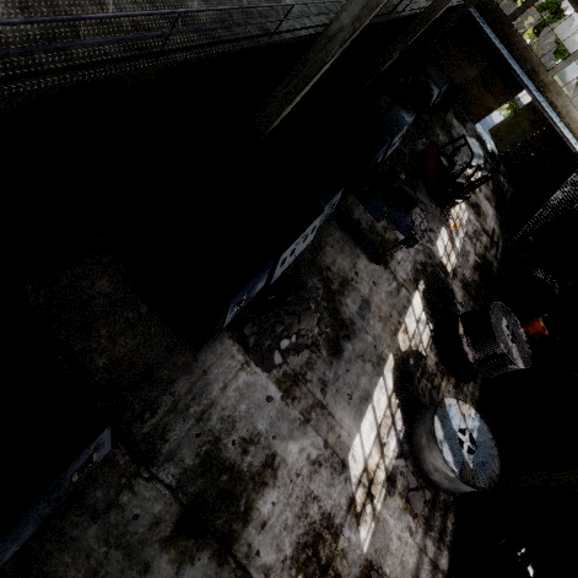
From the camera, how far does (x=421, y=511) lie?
984 cm

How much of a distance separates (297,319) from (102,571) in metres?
5.39

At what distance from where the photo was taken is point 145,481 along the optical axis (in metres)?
6.43

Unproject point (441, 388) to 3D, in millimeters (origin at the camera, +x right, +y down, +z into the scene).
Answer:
(4526, 2905, 12209)

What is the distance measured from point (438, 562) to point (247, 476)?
535 centimetres

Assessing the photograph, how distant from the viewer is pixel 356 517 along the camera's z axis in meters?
8.65

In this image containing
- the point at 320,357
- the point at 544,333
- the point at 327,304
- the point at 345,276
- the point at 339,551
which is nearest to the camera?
the point at 339,551

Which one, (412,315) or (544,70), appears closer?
(412,315)

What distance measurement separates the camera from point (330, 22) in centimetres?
707

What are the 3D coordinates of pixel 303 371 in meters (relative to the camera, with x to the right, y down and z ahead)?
(0.32, 1.83, 9.20)

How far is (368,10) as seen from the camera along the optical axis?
674cm

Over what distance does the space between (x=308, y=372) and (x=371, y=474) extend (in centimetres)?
261

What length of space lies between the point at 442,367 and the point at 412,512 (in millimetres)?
4469

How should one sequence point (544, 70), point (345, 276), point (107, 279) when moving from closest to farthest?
1. point (107, 279)
2. point (345, 276)
3. point (544, 70)

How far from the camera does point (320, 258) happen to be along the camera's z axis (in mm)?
11075

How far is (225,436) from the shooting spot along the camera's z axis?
750 centimetres

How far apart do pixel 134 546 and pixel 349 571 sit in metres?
4.26

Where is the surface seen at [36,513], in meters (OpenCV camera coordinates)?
(-2.68, 2.35, 4.37)

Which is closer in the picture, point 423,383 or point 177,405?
point 177,405

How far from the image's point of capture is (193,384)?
7.46 m

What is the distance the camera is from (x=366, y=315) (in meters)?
11.3

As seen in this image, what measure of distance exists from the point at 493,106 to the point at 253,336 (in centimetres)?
2595

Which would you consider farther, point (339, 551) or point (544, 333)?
point (544, 333)
